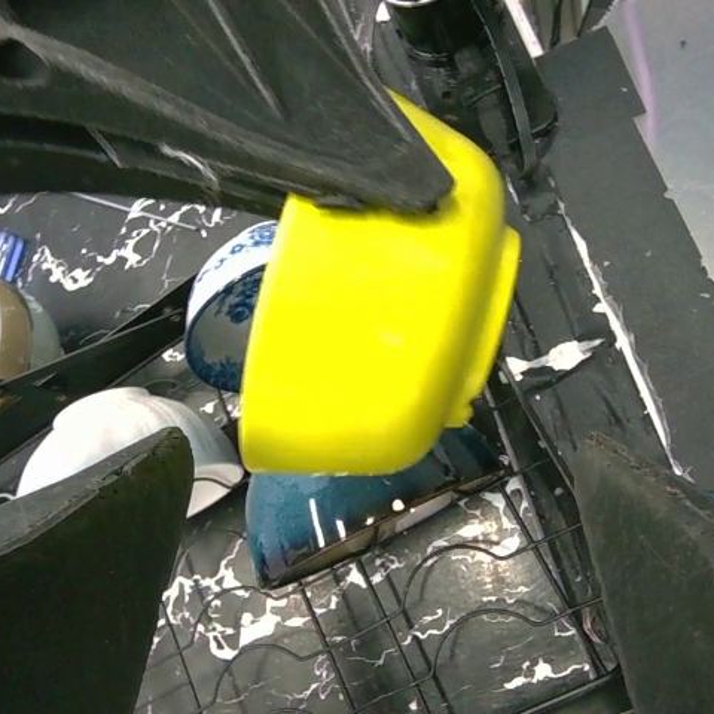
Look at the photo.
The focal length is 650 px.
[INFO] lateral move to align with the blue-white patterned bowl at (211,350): Left by 95 millimeters
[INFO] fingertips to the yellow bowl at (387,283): 37 millimeters
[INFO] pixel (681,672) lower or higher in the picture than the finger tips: Lower
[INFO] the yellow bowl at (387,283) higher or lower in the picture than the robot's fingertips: Higher
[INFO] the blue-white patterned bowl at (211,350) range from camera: 348 millimeters
